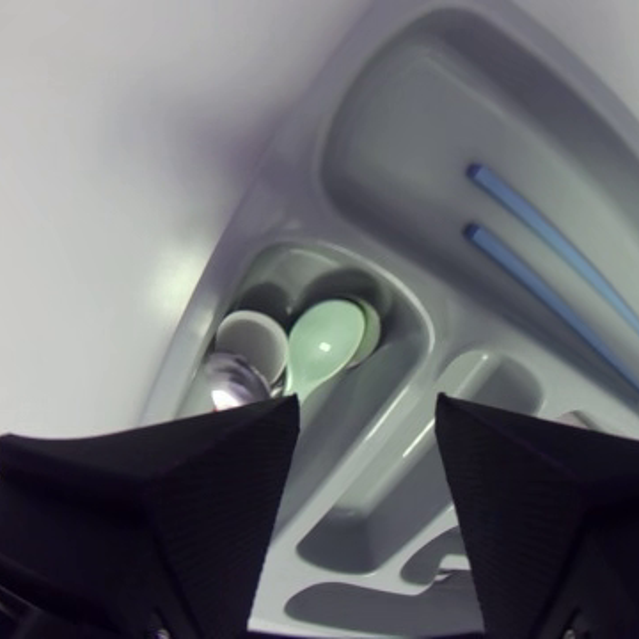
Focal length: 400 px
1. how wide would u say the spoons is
around 0.9 in
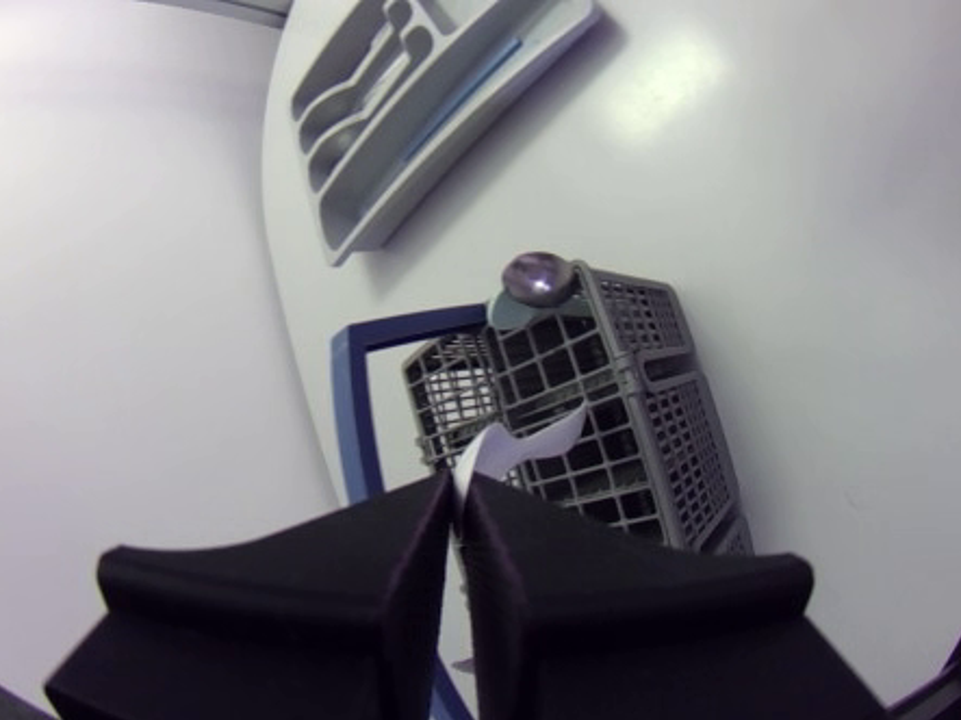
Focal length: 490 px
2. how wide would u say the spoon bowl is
around 1.3 in
